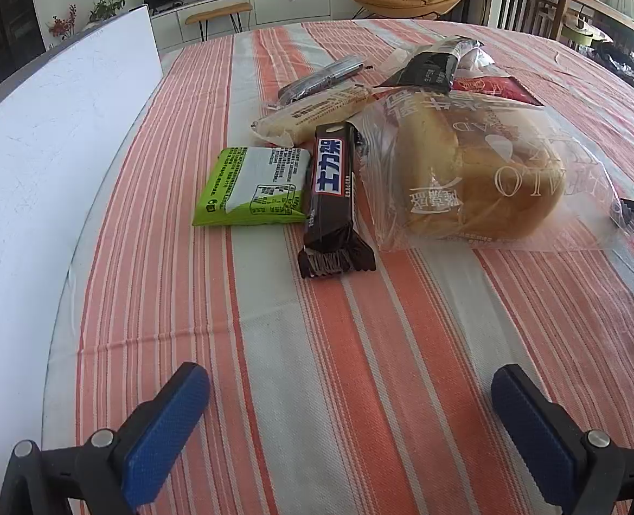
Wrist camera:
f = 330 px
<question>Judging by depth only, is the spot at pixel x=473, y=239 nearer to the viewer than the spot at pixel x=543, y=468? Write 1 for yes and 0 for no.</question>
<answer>0</answer>
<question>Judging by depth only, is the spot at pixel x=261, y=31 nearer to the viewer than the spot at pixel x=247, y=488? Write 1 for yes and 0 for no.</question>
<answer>0</answer>
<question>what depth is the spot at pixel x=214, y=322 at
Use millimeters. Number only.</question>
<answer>131</answer>
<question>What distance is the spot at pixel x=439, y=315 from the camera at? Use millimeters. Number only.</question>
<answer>125</answer>
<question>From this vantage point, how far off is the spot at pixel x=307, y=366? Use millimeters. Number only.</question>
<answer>117</answer>
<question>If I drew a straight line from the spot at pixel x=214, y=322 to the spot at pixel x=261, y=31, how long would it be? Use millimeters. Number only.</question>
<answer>477</answer>
